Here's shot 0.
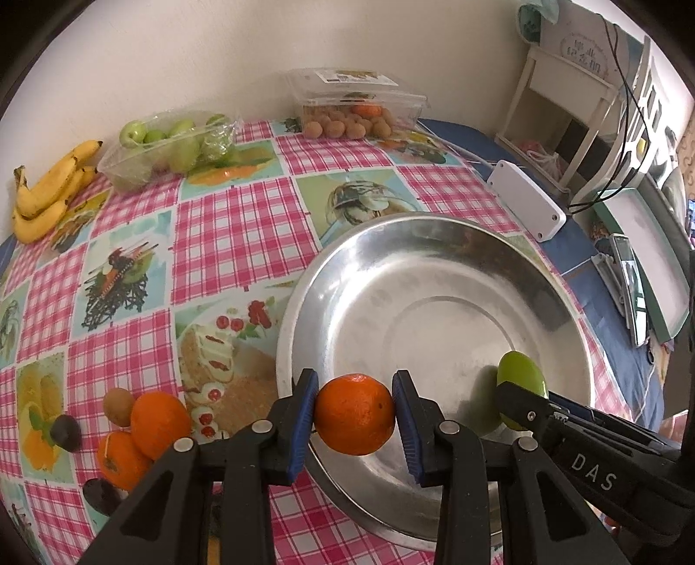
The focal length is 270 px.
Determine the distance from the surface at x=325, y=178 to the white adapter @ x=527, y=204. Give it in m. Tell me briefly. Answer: Around 0.248 m.
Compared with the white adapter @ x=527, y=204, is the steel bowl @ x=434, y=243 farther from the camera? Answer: No
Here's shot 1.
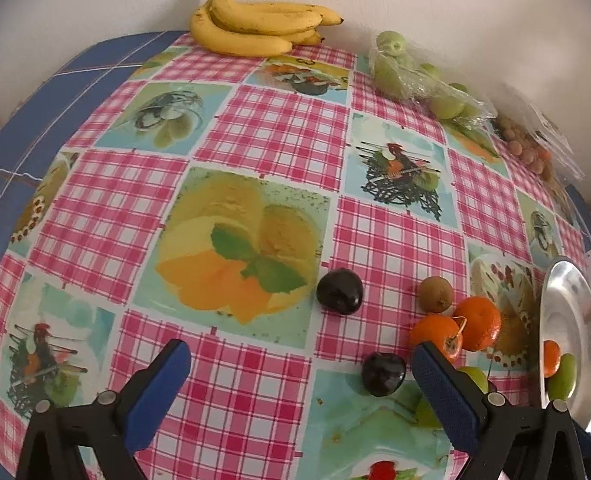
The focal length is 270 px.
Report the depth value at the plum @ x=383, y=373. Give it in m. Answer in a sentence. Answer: That's 0.130 m.
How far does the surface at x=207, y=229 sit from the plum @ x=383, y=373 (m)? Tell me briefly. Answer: Roughly 0.145 m in a straight line.
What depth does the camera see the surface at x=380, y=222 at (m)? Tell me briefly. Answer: Estimated at 0.202 m.
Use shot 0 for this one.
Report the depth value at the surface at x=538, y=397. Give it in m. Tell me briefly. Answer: 0.110 m or so.
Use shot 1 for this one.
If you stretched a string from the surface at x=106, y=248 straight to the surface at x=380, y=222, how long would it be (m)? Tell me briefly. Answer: 0.208 m
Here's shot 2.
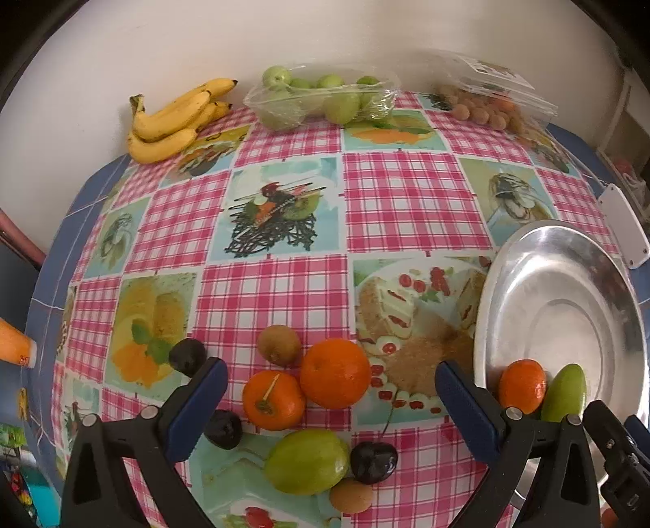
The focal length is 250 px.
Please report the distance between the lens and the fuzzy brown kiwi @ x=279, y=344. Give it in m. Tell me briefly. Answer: Maybe 0.142 m.
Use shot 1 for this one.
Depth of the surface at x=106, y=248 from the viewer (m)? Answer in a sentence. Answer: The surface at x=106, y=248 sits about 0.158 m away.
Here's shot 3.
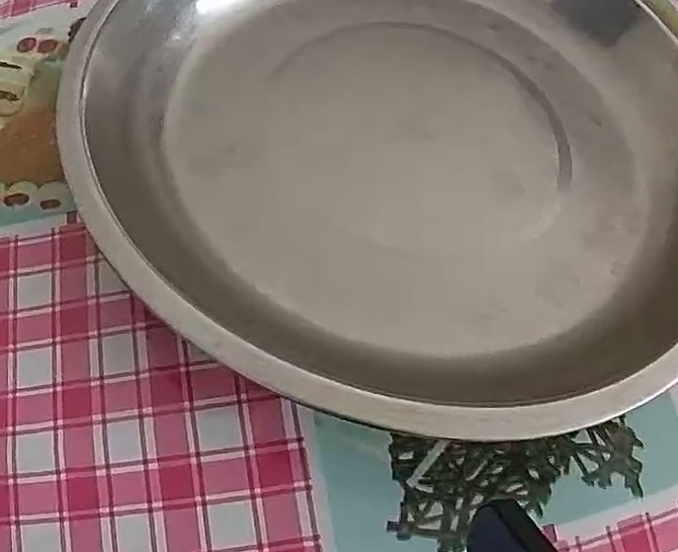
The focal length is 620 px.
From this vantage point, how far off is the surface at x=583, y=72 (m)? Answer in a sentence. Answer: The surface at x=583, y=72 sits about 0.237 m away.
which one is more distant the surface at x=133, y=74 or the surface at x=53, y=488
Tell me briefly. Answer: The surface at x=133, y=74.
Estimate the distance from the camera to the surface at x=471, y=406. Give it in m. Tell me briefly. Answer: Depth: 0.136 m.
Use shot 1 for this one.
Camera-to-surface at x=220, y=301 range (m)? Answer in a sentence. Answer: It's about 0.156 m away.
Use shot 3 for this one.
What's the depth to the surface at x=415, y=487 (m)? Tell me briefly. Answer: 0.157 m, roughly.
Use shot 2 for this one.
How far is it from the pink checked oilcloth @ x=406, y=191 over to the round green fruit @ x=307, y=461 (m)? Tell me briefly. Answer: roughly 0.218 m
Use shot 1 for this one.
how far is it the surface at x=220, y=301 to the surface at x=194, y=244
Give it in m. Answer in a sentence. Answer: It comes to 0.044 m.
